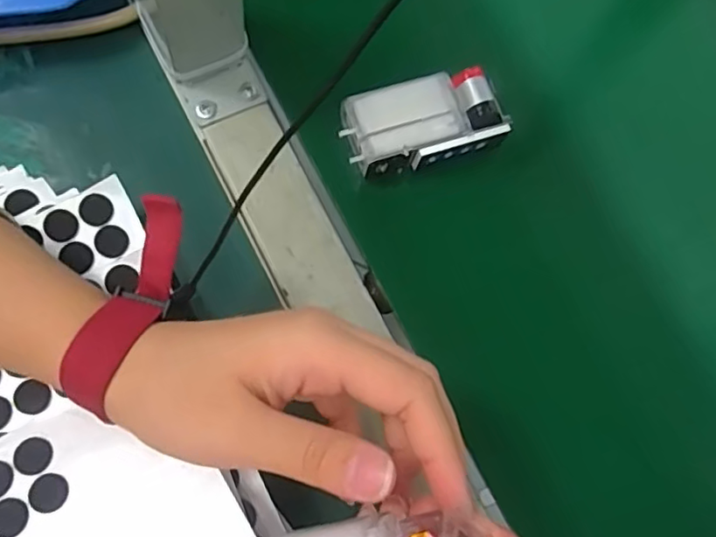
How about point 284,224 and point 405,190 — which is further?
point 405,190

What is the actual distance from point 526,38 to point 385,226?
12.76 inches

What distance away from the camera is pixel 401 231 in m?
0.900

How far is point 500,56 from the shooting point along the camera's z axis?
73.3cm

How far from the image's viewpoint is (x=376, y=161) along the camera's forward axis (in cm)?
29.6

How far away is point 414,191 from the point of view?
0.865 meters

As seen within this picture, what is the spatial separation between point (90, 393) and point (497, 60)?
672 mm

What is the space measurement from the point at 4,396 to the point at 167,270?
0.310 feet

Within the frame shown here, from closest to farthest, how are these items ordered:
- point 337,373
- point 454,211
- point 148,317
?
point 337,373, point 148,317, point 454,211

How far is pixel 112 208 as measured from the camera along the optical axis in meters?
0.265

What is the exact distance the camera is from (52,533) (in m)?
0.212

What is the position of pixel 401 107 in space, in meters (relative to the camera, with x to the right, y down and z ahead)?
(0.021, -0.080, 0.300)

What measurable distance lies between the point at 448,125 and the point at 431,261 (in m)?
0.593

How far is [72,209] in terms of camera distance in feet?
0.860

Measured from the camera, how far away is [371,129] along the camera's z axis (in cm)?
29.8

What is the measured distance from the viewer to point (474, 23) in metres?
0.716

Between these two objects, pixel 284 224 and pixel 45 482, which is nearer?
pixel 45 482

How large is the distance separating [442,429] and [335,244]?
0.138 meters

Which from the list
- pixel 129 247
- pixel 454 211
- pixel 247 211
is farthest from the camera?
pixel 454 211

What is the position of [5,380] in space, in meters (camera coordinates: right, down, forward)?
(-0.149, 0.047, 0.237)

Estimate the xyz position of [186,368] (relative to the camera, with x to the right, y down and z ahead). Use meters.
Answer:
(-0.055, 0.032, 0.183)

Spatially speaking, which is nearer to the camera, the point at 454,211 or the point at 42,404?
the point at 42,404

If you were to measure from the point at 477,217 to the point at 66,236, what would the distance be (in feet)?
2.181
